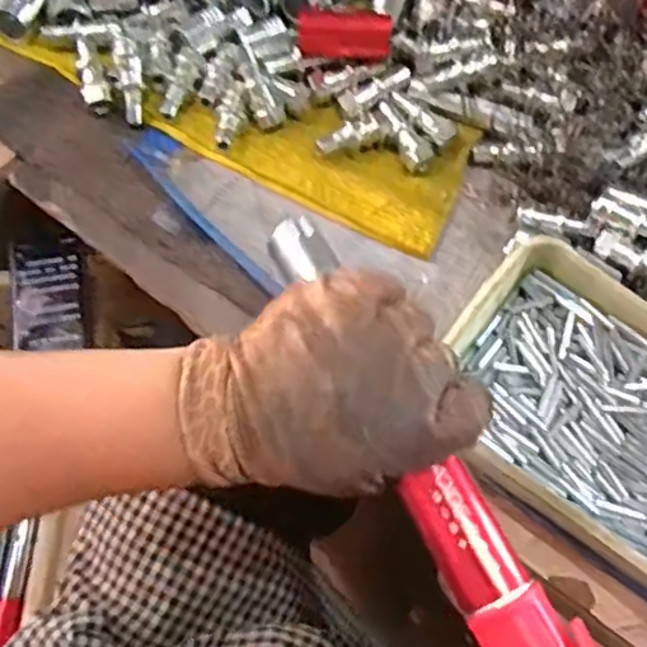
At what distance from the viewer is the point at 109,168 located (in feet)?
1.58

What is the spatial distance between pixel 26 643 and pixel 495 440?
350 millimetres

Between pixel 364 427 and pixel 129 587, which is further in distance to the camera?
pixel 129 587

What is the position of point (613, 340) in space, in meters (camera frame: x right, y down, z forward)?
(0.175, 0.010, 0.426)

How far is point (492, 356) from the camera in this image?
415mm

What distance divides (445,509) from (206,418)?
10.3cm

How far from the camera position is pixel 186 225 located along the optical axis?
0.46 meters

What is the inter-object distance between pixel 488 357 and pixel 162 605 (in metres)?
0.28

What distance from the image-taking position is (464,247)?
0.47 metres

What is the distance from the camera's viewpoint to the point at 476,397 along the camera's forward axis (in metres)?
0.28

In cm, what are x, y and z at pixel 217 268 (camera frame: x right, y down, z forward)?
(-6.5, -3.3, 44.9)

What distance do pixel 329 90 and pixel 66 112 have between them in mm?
180

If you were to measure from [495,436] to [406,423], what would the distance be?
152mm

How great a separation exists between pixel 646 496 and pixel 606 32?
303 mm

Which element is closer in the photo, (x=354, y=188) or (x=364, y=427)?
(x=364, y=427)

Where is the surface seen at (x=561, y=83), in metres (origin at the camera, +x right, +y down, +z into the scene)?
(0.161, -0.161, 0.487)

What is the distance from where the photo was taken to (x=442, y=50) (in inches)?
19.36

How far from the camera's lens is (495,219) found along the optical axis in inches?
18.98

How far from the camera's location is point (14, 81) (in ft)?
1.62

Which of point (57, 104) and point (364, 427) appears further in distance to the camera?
point (57, 104)

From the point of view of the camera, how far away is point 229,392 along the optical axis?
0.967 feet
